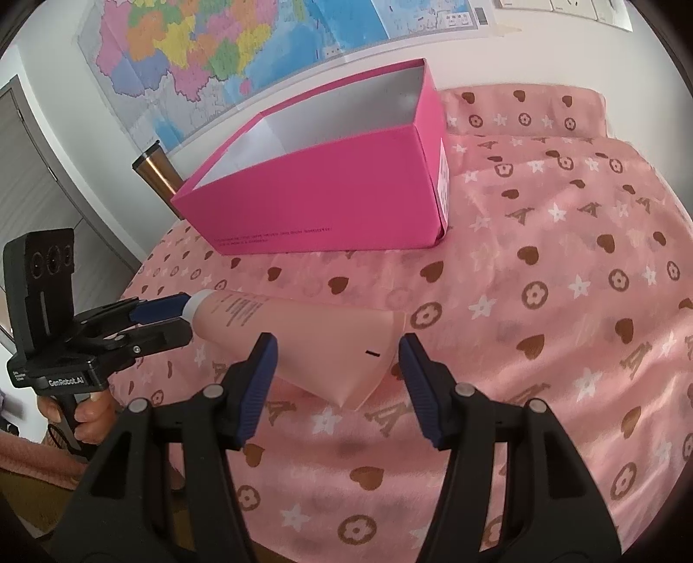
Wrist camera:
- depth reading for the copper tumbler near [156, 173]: 46 centimeters
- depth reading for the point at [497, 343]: 13 centimeters
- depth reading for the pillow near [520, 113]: 26 centimeters
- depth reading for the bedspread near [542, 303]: 13 centimeters
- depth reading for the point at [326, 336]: 12 centimeters
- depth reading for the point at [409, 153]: 14 centimeters
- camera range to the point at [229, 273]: 31 centimeters
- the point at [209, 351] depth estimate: 23 centimeters
